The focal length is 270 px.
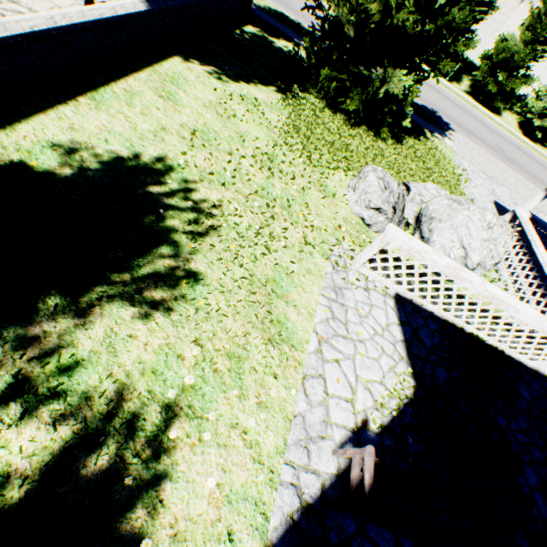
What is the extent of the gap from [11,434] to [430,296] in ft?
22.4

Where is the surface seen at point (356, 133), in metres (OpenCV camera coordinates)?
(2.76, -4.63, 9.07)

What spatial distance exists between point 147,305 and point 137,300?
0.14 m

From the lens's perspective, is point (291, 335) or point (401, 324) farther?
point (401, 324)

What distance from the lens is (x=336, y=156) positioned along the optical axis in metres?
7.61

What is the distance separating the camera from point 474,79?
2431 cm

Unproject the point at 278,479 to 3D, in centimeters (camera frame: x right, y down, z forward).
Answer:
(5, 228, 302)

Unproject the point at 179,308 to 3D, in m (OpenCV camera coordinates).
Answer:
(-1.24, 0.45, 3.59)

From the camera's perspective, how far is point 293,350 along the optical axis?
3.94 m

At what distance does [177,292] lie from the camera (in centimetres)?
370

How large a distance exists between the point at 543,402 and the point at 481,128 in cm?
2023

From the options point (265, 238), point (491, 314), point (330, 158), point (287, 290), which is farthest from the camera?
point (330, 158)

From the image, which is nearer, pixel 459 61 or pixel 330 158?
pixel 330 158

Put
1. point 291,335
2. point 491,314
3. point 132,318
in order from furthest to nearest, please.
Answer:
1. point 491,314
2. point 291,335
3. point 132,318

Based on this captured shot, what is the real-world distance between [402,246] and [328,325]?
6.27ft

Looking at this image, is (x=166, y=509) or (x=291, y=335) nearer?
(x=166, y=509)

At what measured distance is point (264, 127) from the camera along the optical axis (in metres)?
6.96

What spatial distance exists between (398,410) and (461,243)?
12.7 ft

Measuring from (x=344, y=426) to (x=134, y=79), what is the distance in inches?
299

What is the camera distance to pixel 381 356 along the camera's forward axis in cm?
454

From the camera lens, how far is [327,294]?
4770 millimetres

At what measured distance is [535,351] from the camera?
5766 mm

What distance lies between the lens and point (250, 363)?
3.59m
